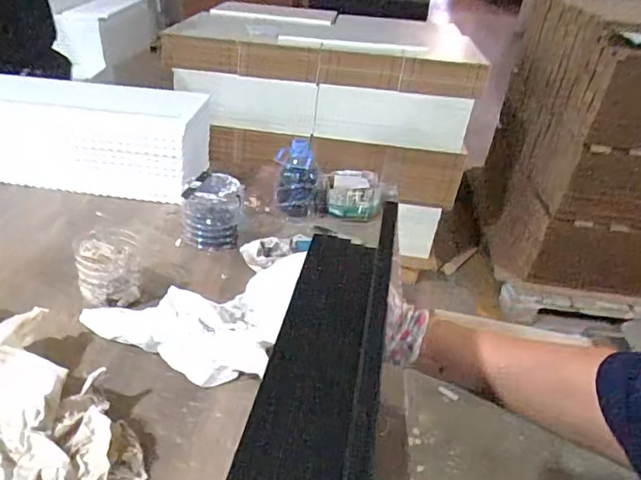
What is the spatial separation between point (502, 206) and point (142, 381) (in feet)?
7.444

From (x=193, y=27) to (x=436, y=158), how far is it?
1.232 m

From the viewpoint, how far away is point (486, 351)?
48.5cm

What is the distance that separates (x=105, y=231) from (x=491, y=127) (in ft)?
7.920

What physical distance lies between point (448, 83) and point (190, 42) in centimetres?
112.8

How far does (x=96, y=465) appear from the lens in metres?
0.475

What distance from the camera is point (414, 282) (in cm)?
252.4

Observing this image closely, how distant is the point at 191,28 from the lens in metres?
2.220

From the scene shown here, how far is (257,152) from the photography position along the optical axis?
2405 mm

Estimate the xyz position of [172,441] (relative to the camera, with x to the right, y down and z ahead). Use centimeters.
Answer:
(-16.2, 22.1, 55.5)

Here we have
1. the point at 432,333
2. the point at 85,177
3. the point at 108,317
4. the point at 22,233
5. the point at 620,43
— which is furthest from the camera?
the point at 620,43

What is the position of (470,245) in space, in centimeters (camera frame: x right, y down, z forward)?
(72.2, 2.4, 257.1)

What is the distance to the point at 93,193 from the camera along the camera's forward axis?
1033 millimetres

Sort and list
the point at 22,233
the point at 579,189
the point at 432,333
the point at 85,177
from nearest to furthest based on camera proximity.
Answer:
1. the point at 432,333
2. the point at 22,233
3. the point at 85,177
4. the point at 579,189

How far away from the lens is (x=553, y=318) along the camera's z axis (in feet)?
7.588

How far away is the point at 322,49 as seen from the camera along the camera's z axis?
213.1cm

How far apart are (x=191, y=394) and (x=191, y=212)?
34.3 cm

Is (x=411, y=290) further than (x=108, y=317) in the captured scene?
Yes

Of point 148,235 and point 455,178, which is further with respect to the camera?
point 455,178

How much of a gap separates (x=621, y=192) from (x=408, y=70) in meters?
0.967

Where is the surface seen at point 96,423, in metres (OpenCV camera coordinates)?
(-0.227, 0.187, 0.509)

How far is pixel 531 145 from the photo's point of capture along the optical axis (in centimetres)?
252.7

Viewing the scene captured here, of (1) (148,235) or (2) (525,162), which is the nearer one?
(1) (148,235)
